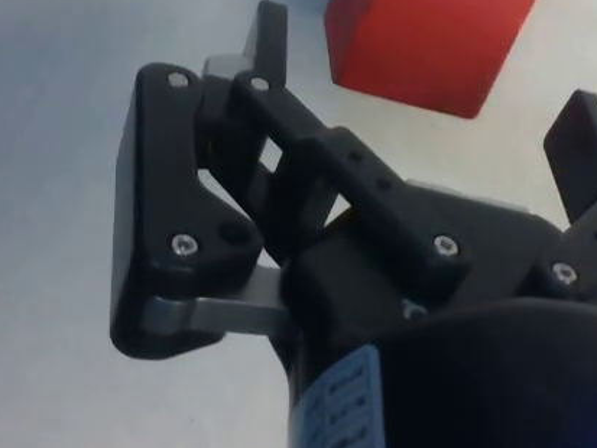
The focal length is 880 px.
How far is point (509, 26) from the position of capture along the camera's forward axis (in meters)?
0.258

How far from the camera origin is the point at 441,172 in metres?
0.359

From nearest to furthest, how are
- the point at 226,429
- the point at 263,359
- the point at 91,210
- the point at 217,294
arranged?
the point at 217,294, the point at 91,210, the point at 263,359, the point at 226,429

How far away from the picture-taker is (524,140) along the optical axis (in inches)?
13.77

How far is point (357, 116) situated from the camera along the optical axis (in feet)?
1.118

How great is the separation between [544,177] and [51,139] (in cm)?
19.9

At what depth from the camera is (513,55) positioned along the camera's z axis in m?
0.325

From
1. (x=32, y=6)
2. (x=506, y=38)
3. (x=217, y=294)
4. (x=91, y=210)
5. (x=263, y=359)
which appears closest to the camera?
(x=217, y=294)

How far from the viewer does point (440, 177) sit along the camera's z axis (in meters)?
0.360

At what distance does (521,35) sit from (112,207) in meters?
0.177

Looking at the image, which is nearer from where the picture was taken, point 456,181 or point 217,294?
point 217,294

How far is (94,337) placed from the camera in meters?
0.415

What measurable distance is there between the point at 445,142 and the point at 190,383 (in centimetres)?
18.1

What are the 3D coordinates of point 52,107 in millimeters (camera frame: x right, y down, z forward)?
(-93, -44, 336)

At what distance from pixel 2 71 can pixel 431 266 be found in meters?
0.236

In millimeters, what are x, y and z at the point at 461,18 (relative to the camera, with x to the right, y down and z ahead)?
(48, -61, 256)

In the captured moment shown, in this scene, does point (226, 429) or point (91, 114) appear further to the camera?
point (226, 429)

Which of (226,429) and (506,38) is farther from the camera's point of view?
(226,429)

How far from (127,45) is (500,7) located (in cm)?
13.8

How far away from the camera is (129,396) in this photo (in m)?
0.442

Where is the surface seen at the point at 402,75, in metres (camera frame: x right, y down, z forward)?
(0.032, -0.046, 0.268)

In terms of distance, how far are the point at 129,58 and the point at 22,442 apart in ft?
0.773

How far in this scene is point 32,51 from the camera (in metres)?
0.321
